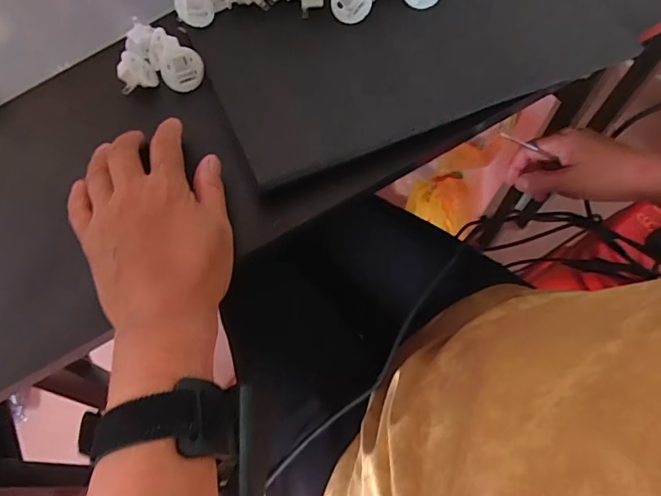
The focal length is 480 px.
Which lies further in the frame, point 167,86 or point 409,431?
point 167,86

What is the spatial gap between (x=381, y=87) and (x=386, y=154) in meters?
0.06

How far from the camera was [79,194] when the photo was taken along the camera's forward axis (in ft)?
1.02

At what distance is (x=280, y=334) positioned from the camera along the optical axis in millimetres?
569

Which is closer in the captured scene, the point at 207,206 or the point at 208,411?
the point at 208,411

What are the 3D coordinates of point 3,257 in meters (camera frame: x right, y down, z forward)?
(-0.231, 0.006, 0.329)

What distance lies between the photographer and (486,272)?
524 mm

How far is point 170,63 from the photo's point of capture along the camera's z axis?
1.195ft

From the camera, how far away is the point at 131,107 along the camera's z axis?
1.219 feet

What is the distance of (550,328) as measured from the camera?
12.22 inches

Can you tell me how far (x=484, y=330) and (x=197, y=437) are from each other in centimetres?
21.5

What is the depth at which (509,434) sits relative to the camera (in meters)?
0.23

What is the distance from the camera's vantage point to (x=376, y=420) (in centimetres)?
37.9

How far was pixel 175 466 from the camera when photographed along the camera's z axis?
20.5 cm

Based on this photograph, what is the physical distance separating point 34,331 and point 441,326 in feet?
1.05

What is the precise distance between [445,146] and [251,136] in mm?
148

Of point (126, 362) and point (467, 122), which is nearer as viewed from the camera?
point (126, 362)

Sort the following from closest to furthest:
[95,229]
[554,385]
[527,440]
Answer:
[527,440]
[554,385]
[95,229]

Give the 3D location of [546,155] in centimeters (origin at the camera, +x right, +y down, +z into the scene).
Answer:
(21.4, -9.3, 47.6)

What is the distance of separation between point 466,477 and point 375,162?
8.14 inches

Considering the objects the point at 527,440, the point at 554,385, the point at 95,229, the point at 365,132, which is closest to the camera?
the point at 527,440

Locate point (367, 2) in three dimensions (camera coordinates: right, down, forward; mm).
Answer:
(32, -209, 395)

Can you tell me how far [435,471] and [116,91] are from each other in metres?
0.35
